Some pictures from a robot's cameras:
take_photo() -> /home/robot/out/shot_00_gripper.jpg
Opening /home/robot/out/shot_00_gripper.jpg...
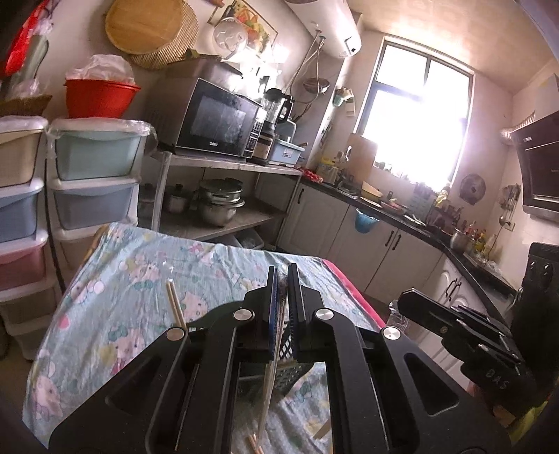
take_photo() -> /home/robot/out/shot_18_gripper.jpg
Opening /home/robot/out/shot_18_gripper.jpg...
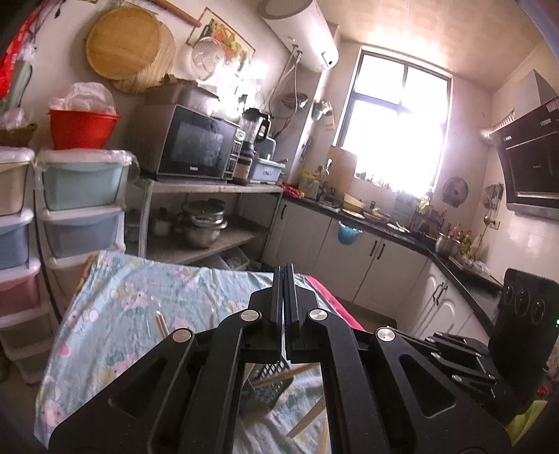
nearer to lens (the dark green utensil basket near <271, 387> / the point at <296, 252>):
the dark green utensil basket near <271, 387>
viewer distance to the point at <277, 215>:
1.740 metres
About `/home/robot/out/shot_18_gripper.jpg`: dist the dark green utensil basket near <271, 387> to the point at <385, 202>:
1.998 metres
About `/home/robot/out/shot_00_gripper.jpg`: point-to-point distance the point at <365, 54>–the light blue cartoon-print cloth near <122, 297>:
2.665 metres
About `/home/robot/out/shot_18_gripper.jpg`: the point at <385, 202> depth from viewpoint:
1.895 metres
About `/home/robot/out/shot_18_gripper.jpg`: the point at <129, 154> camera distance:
0.536 metres
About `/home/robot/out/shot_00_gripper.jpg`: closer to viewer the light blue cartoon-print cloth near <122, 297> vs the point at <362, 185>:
the light blue cartoon-print cloth near <122, 297>
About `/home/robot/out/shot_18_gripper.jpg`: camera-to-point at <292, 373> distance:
0.250 metres
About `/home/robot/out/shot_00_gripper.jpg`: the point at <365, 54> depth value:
1.646 metres
